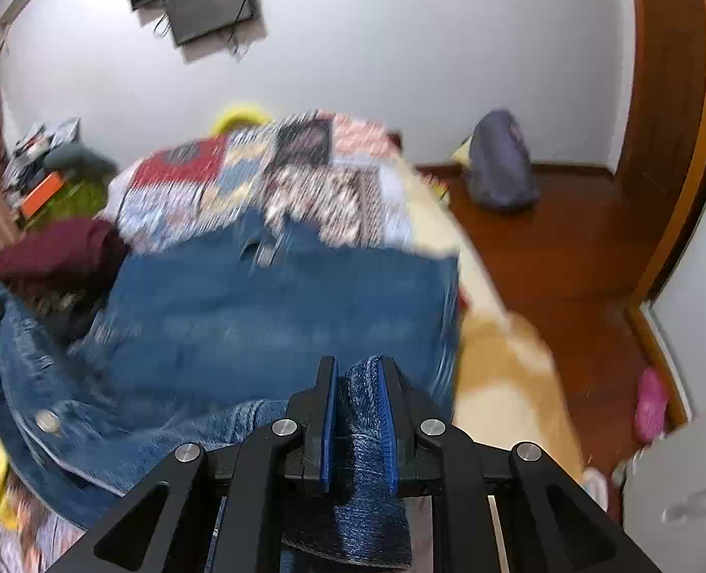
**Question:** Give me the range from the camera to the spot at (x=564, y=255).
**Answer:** 102.4 cm

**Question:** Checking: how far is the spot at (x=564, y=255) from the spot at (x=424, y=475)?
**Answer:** 127.1 cm

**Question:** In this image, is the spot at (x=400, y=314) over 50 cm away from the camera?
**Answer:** no

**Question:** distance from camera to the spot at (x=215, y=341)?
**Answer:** 30.6 cm

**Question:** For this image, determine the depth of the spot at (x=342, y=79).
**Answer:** 114.0 cm

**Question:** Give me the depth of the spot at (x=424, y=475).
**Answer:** 6.3 cm

